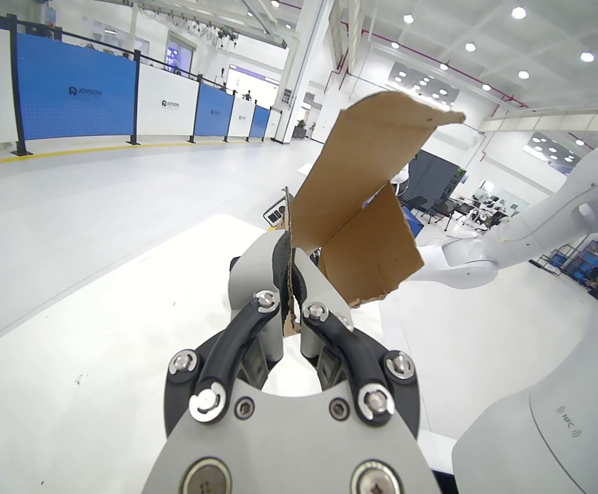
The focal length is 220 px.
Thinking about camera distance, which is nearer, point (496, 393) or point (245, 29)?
point (496, 393)

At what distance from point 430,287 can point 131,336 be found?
311.6cm

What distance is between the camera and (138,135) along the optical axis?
3066 millimetres

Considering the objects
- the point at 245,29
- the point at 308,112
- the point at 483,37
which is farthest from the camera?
the point at 308,112

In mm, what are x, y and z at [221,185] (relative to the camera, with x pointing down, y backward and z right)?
(-901, -2976, -935)

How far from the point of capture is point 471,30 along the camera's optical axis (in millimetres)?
3849

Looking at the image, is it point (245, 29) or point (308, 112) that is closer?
point (245, 29)

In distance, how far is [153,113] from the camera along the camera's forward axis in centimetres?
318.2

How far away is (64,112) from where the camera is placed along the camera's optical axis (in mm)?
2002

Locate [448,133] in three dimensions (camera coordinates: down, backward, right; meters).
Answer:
(-3.385, -6.092, 4.475)

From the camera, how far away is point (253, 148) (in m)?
5.457

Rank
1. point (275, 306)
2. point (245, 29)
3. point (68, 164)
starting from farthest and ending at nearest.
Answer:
point (245, 29)
point (68, 164)
point (275, 306)

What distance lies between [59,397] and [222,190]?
2848mm

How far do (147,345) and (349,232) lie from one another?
35.1cm

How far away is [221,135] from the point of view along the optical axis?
477.6 centimetres

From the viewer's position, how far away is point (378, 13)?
16.048 ft

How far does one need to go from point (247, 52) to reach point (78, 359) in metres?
7.822

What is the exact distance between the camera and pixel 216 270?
54.2cm

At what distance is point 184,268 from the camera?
50.9 cm

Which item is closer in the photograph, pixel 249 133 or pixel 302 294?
pixel 302 294

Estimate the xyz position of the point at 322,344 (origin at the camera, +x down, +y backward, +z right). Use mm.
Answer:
(34, -83, 12)

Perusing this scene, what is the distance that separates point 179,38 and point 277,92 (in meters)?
2.545

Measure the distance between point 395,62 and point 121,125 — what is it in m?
7.221
